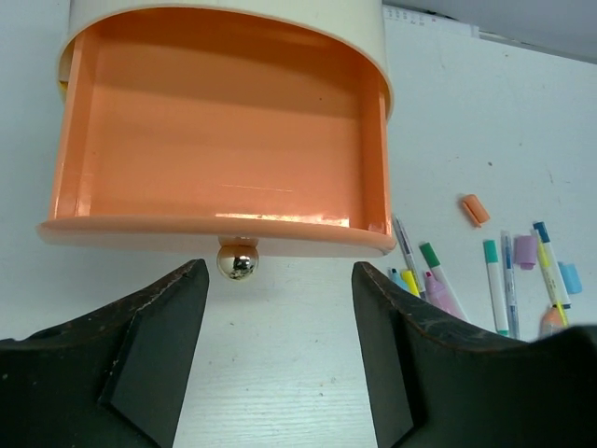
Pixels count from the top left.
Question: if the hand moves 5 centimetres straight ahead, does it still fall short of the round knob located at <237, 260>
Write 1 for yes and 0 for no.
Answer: 0

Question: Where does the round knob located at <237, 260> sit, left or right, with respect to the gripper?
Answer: Left.

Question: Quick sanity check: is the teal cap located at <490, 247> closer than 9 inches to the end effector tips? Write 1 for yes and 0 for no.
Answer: 0

